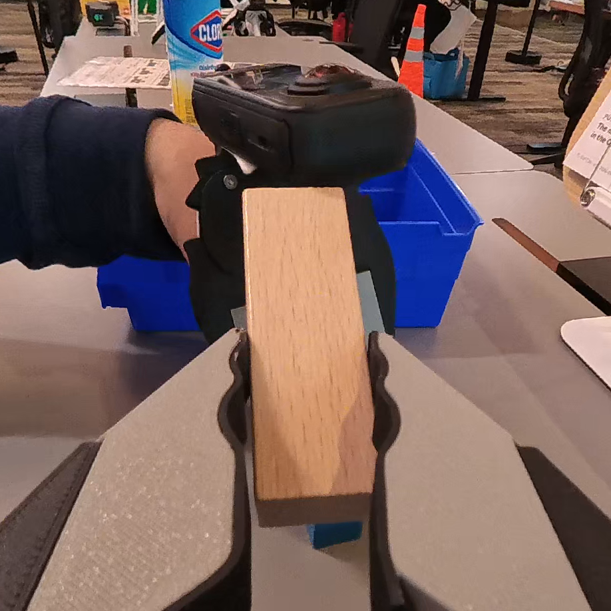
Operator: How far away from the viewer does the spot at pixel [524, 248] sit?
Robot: 622 millimetres
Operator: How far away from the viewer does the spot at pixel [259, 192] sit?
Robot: 158 millimetres
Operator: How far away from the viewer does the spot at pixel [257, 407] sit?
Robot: 120 millimetres
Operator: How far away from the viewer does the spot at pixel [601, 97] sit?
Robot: 432 millimetres
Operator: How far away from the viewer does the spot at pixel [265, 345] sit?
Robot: 130 millimetres
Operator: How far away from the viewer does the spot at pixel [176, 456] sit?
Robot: 88 millimetres
